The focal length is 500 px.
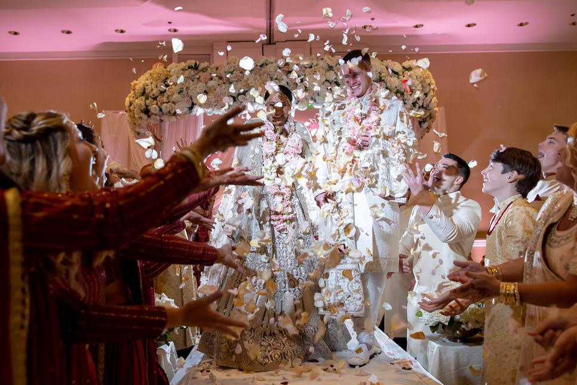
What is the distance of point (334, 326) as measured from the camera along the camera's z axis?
369cm

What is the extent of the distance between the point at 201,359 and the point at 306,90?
214 centimetres

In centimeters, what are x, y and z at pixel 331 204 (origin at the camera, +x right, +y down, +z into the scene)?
(31, 8, 355)

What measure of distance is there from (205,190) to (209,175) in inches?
2.1

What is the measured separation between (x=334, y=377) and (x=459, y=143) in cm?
557

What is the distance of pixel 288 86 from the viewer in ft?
12.7

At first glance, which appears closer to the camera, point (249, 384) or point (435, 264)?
point (249, 384)

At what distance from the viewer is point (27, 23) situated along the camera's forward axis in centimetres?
659

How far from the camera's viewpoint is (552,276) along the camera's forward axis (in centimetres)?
181

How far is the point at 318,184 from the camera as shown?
141 inches

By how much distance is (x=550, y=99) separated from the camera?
7.70 meters

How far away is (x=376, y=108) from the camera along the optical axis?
360 centimetres

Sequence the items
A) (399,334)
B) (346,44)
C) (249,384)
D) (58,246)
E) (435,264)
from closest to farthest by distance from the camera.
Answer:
(58,246)
(249,384)
(435,264)
(399,334)
(346,44)

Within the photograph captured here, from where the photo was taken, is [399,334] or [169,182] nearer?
[169,182]

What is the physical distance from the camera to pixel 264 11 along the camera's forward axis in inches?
245

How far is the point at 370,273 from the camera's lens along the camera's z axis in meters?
3.56

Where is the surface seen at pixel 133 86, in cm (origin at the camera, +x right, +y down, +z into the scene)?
(-126, -86, 405)

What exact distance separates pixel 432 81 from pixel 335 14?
9.75ft

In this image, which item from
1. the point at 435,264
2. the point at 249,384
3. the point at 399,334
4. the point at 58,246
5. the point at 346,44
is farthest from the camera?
the point at 346,44

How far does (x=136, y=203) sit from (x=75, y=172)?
1.35ft

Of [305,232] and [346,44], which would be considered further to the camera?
[346,44]

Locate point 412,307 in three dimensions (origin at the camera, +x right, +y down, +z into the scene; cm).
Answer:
(92, 85, 368)

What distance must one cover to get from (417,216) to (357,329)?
1101 millimetres
